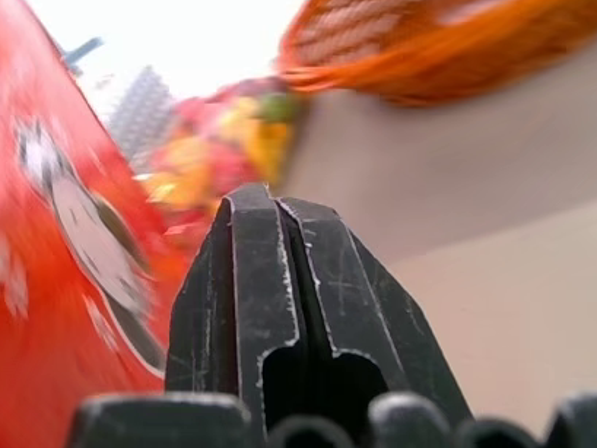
depth from camera for the surface at (356, 70) -> 31.9cm
Check whether the surface at (260, 130) lies at a greater depth than the surface at (406, 299). -> yes
Along the viewing direction, how far away is the surface at (263, 224)? -> 7.8cm
Depth estimate for the surface at (24, 434), please. -> 9.5cm
Tell me how far into the scene the surface at (390, 416) sits, measured from the camera. -> 5.8cm
Give me the depth of the surface at (16, 441). -> 9.2cm
Tell me how far it is between the surface at (263, 224) and the surface at (356, 70). -> 25.8cm
